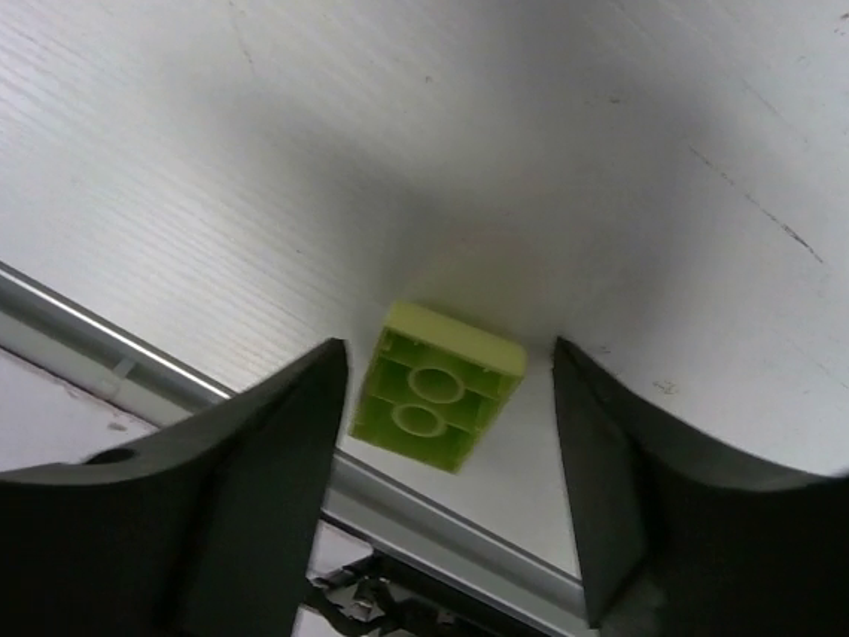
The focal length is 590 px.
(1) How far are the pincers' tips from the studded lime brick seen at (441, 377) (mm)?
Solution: 13 millimeters
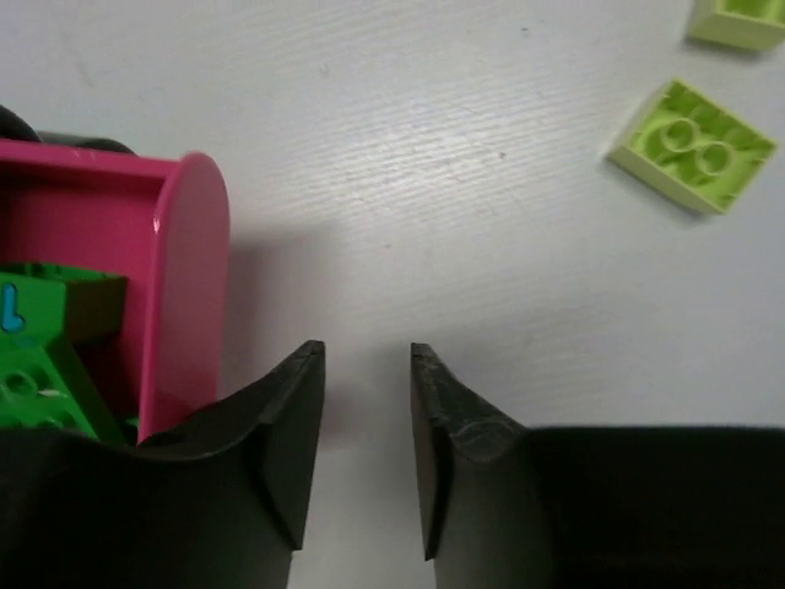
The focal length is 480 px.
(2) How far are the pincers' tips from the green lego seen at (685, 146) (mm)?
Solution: 150 millimeters
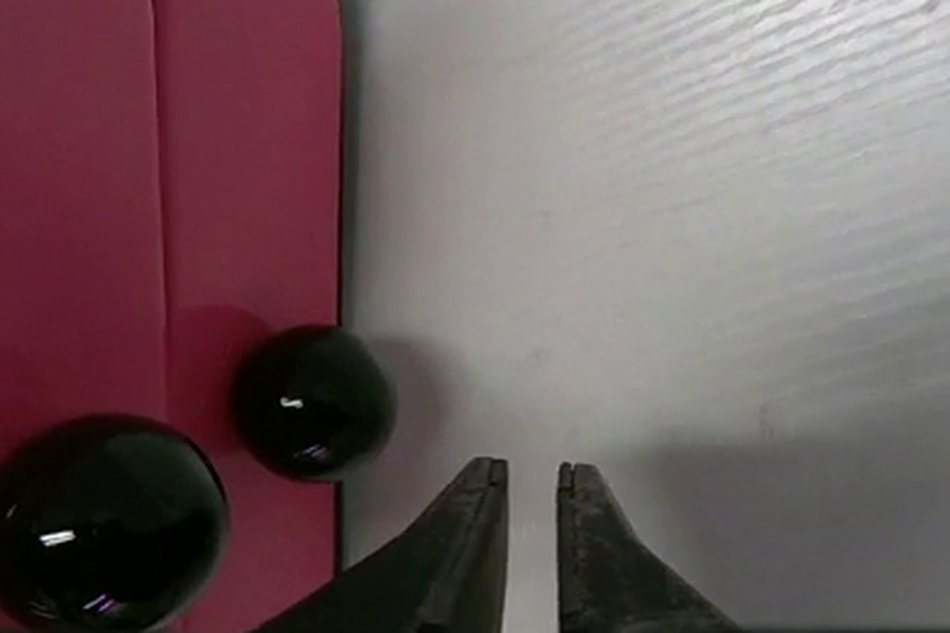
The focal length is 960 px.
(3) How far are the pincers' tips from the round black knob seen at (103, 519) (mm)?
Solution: 60 millimeters
